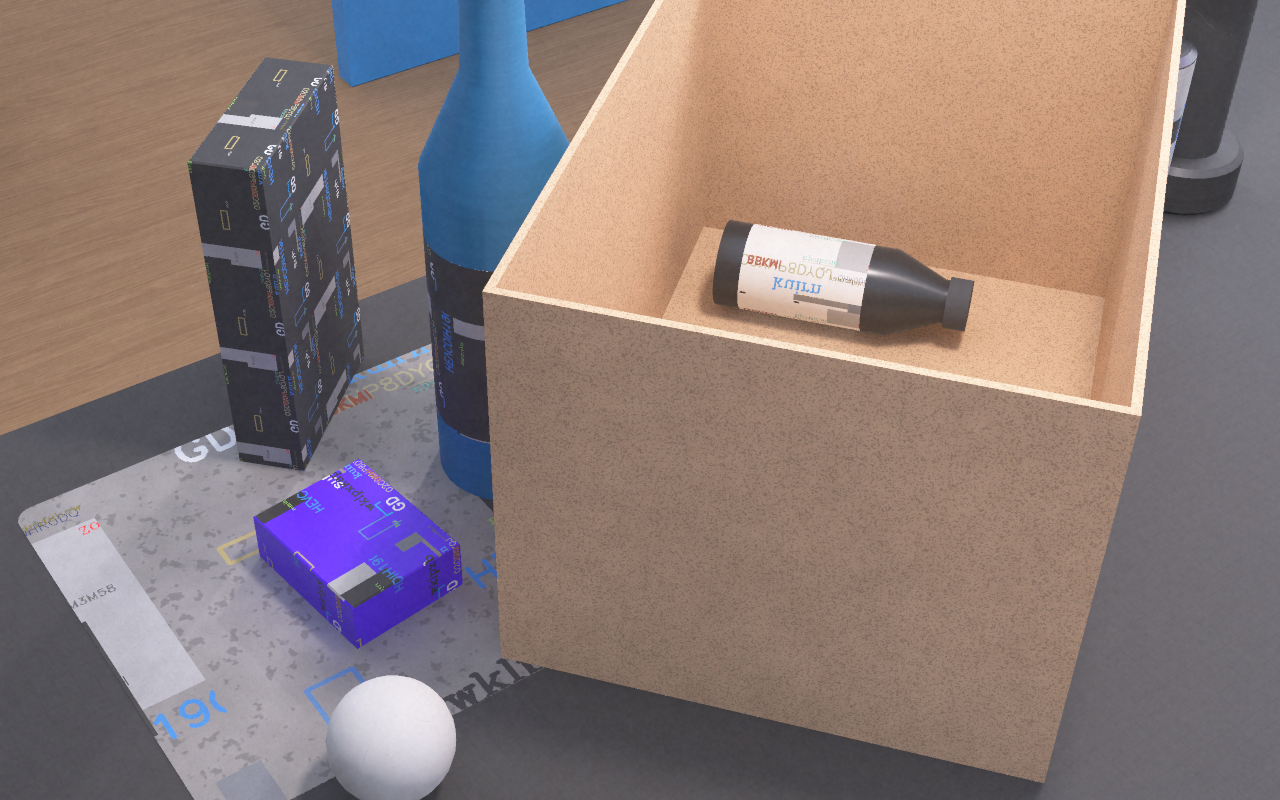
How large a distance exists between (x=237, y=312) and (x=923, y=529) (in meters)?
0.37

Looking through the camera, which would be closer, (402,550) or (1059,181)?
(402,550)

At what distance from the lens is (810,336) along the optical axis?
104.3 centimetres

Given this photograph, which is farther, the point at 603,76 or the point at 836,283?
the point at 603,76

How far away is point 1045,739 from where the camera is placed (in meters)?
0.78

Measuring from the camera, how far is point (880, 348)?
3.397 ft

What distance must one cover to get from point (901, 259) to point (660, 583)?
314 millimetres

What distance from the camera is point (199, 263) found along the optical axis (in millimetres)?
2164

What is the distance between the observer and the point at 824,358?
68.4 centimetres

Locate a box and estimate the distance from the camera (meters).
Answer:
(280, 259), 0.869 meters

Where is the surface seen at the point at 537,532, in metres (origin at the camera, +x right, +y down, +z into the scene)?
(-0.046, 0.059, 0.791)

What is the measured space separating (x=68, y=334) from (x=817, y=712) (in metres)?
1.46

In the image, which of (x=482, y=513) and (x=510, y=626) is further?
(x=482, y=513)

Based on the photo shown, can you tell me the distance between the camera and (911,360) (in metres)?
1.03

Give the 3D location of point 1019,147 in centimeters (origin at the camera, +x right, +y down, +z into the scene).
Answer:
(22.1, -14.7, 102.9)

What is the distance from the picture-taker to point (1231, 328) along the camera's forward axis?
106.1 centimetres

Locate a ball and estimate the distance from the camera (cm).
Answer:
(391, 739), 75.1 cm

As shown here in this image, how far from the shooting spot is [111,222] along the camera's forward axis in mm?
2227

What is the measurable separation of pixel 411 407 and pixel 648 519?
10.49 inches
